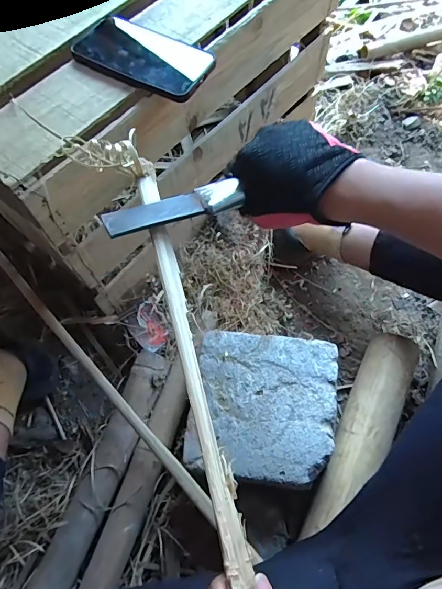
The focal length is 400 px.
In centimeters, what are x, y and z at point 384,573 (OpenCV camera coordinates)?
(13.9, 23.8, 33.9)

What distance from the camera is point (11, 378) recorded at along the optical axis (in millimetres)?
558

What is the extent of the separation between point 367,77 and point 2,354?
949 millimetres

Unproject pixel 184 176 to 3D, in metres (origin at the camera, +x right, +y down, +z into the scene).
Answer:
(-0.055, -0.177, 0.596)

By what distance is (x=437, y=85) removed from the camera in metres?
0.909

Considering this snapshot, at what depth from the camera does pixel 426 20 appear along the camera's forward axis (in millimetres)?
1012

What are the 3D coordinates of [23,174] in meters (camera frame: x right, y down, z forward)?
(-0.200, -0.121, 0.405)

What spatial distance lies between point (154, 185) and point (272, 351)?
0.290m

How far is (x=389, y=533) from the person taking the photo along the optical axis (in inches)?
14.30

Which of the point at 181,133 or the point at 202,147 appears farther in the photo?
the point at 202,147

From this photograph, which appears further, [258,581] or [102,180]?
[102,180]

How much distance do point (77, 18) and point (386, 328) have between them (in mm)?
638

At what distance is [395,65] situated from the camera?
3.062 feet

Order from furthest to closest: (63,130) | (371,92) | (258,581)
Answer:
1. (371,92)
2. (63,130)
3. (258,581)

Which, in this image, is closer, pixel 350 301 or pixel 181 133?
pixel 181 133

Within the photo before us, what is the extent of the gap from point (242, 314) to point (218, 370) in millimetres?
124

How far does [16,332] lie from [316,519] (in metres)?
0.573

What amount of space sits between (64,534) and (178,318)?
37.9 cm

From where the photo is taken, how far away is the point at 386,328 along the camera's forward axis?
0.677m

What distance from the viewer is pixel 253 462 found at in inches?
19.70

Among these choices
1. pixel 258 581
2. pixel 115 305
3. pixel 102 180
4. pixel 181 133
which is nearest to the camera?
pixel 258 581

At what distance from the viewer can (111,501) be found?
543 millimetres

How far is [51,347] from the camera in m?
0.705
